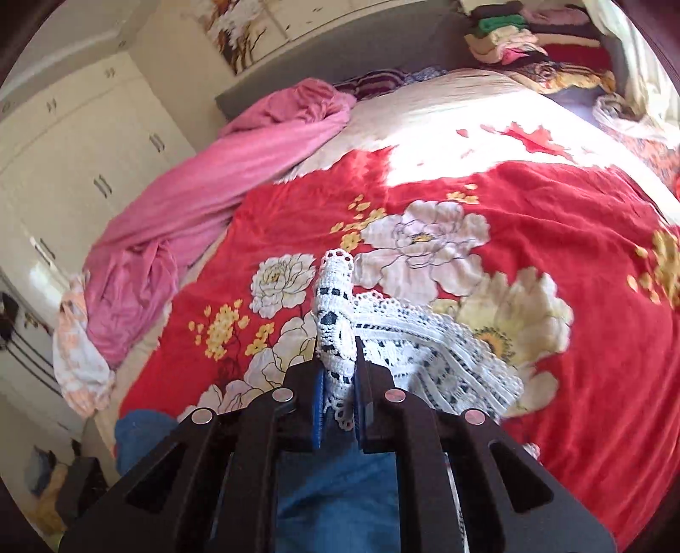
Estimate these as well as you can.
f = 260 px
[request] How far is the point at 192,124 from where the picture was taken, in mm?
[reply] 2119mm
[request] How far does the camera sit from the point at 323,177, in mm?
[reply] 539mm
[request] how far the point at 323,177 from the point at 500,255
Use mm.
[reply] 421mm
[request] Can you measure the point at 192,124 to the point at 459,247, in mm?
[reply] 3006mm
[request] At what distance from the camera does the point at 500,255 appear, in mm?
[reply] 220mm
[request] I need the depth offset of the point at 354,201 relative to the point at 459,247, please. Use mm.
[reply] 164mm
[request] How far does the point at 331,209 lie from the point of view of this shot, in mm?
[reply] 436mm
